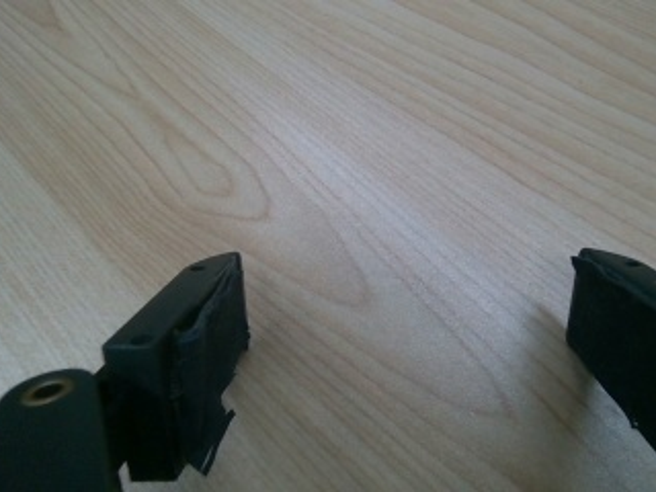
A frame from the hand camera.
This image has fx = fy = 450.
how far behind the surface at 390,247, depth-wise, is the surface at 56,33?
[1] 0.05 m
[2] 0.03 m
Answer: 1
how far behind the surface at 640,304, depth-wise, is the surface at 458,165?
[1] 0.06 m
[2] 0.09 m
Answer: 1
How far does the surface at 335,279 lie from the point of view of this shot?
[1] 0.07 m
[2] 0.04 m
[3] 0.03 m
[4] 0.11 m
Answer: 4
